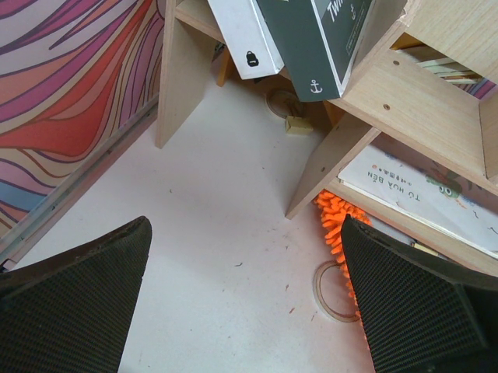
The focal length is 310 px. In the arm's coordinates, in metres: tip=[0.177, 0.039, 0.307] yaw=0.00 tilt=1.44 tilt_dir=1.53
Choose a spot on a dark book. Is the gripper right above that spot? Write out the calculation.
Dark book: at (315, 33)
Where the gripper would land: (178, 318)
Offset right in the image: about 0.049 m
Offset up in the image: about 0.154 m
Image right, in the arm's axes = (cos(yaw), sin(yaw)) = (cos(0.00), sin(0.00)) = (1.000, 0.000)
Image up, in the arm's axes = (-sin(yaw), cos(yaw)) = (0.000, 1.000)
Move = offset right * image right + offset up * image up = 0.049 * (1.000, 0.000) + 0.154 * (0.000, 1.000) = (0.049, 0.154) m
New position = tip + move = (0.177, 0.039) + (0.049, 0.154) = (0.226, 0.193) m
Length of the move = sqrt(0.049^2 + 0.154^2) = 0.162 m
Lined up (within 0.02 m)? 0.162 >= 0.02, so no
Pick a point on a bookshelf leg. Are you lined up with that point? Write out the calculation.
Bookshelf leg: at (187, 48)
Where the gripper would land: (178, 318)
Offset right in the image: about -0.041 m, after correcting for the viewing angle (in raw pixels, the point is right of the landing spot)
Offset up in the image: about 0.292 m
Image right, in the arm's axes = (cos(yaw), sin(yaw)) = (cos(0.00), sin(0.00)) = (1.000, 0.000)
Image up, in the arm's axes = (-sin(yaw), cos(yaw)) = (0.000, 1.000)
Move = offset right * image right + offset up * image up = -0.041 * (1.000, 0.000) + 0.292 * (0.000, 1.000) = (-0.041, 0.292) m
New position = tip + move = (0.177, 0.039) + (-0.041, 0.292) = (0.136, 0.331) m
Length of the move = sqrt((-0.041)^2 + 0.292^2) = 0.295 m
Lined up (within 0.02 m)? 0.295 >= 0.02, so no
